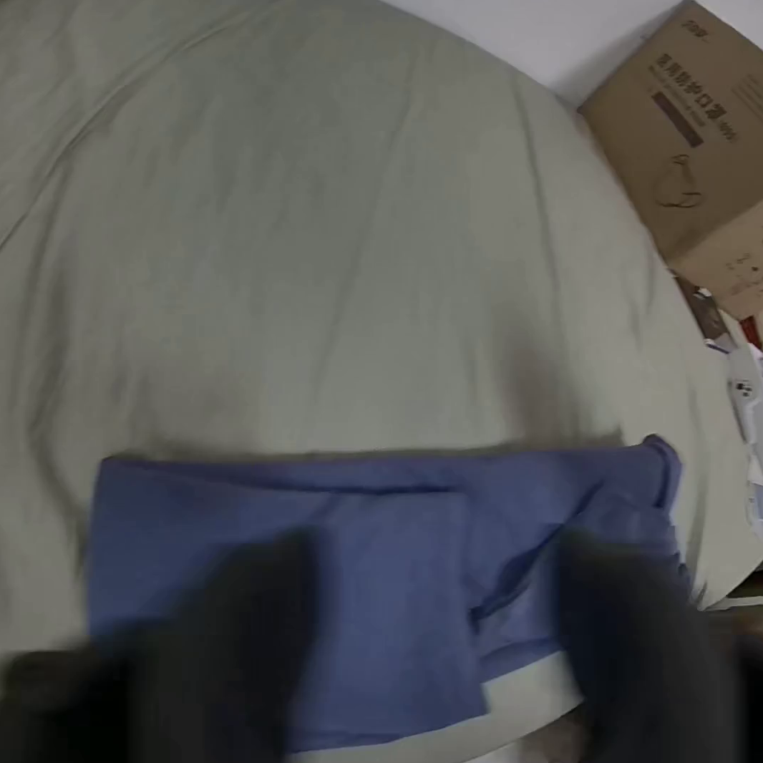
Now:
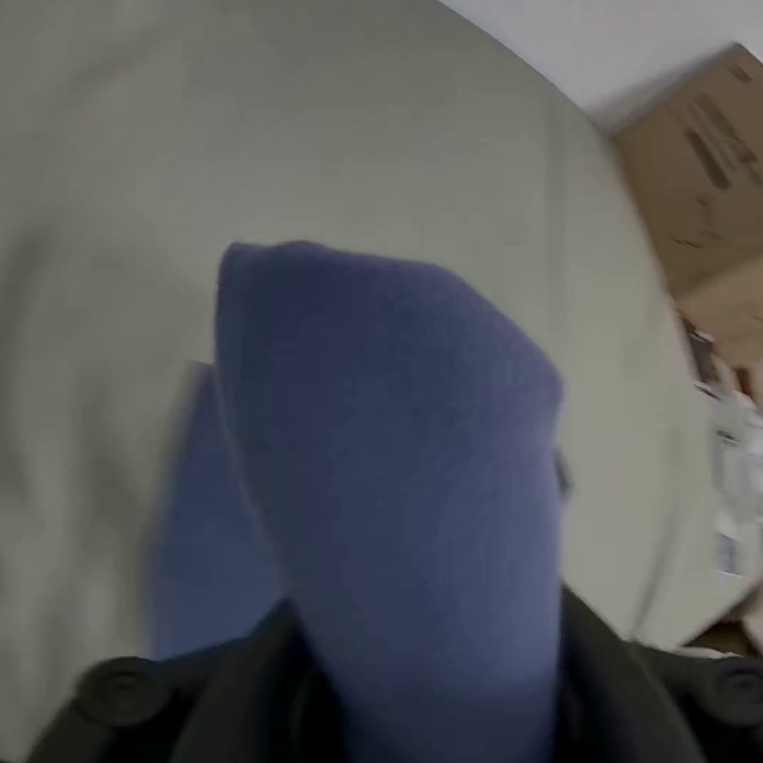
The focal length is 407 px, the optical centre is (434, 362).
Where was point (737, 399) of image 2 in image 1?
[748, 350]
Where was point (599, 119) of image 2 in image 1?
[564, 93]
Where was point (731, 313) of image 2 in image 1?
[726, 267]
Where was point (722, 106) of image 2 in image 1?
[684, 63]
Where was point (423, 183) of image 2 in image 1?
[414, 196]
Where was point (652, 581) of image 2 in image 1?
[693, 540]
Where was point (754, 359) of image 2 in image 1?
[758, 308]
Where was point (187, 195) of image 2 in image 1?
[192, 249]
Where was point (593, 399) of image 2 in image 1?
[610, 375]
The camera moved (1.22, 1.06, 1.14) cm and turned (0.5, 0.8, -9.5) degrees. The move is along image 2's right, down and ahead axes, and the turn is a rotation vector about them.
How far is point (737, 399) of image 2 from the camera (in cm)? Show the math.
Match in image 1: (748, 350)
Lens distortion: too large to triangulate
Depth ≈ 70.9 cm
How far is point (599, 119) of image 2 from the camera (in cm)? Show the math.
Match in image 1: (564, 93)
Lens distortion: too large to triangulate
Depth ≈ 95.2 cm
